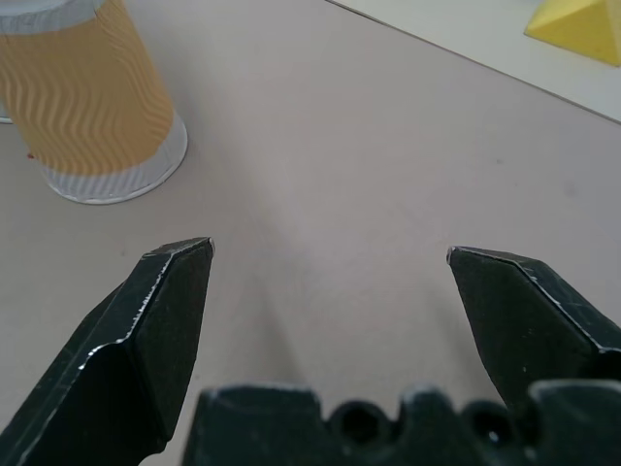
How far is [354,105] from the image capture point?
232 mm

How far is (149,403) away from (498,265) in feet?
0.235

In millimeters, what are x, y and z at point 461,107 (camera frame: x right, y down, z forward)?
(96, -77, 237)

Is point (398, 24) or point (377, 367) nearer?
point (377, 367)

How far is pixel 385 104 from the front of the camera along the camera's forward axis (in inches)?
9.23

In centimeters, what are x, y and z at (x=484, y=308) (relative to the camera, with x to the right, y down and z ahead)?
(4.1, 1.7, 8.7)

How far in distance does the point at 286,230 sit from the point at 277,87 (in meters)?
0.104

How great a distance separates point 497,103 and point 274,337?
0.660ft

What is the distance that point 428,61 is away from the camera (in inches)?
10.24

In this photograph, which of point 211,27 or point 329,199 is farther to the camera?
point 211,27

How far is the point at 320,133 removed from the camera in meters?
0.218

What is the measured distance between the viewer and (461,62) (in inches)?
10.34

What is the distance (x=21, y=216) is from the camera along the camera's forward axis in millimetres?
179

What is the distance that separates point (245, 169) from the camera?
0.202m

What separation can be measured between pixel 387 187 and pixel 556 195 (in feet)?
0.296

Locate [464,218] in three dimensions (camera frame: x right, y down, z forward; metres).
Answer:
(0.079, -0.006, 0.191)

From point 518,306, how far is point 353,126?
0.167m

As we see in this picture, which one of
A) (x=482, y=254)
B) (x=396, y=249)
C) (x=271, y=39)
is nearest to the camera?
(x=482, y=254)

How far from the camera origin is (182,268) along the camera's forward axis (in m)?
0.078

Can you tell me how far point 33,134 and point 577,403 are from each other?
0.192 metres

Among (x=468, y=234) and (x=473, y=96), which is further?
(x=473, y=96)

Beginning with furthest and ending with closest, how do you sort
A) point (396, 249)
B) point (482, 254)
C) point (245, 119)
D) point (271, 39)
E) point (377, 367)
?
point (271, 39) > point (245, 119) > point (396, 249) > point (377, 367) > point (482, 254)

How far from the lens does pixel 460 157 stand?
0.213 m
